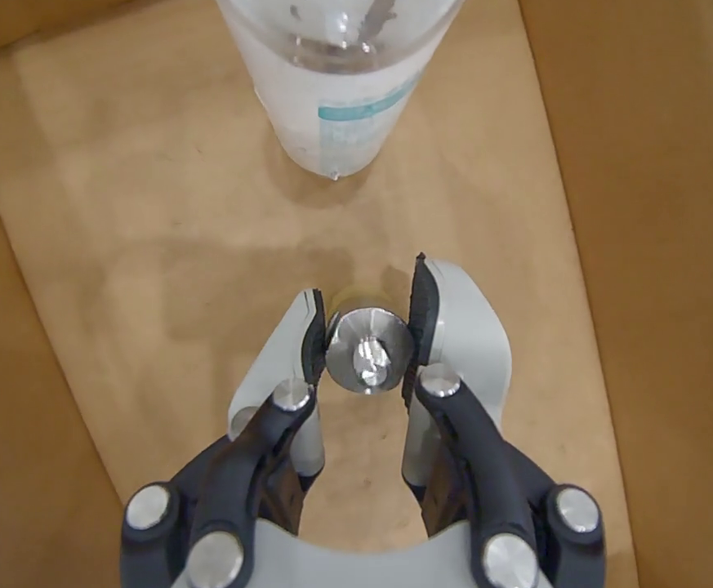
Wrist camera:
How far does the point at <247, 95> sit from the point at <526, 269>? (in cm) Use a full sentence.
Measured point to point, the point at <526, 269> and the point at <247, 95> are 12.2 centimetres apart.
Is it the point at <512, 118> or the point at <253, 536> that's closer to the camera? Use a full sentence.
Weighing the point at <512, 118> against the point at <253, 536> for camera distance, the nearer is the point at <253, 536>.
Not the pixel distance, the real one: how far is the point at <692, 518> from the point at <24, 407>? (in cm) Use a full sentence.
The distance separating the point at <692, 518> and the point at <24, 407> is roughly 24.0 centimetres.
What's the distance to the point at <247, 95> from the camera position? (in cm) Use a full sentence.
The depth of the point at <247, 95> is 13.8 centimetres.
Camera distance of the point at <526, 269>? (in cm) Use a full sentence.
The z-distance from the camera to the point at <526, 269> is 15.1 centimetres.
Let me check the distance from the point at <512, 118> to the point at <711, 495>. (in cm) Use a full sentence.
The point at <711, 495> lies at a distance from the point at <512, 118> of about 15.3 centimetres.
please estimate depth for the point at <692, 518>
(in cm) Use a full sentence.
Looking through the camera, the point at <692, 518> is about 13.1 centimetres away.
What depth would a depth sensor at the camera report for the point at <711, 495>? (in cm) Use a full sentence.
Along the camera's viewing axis, the point at <711, 495> is 12.0 centimetres out.
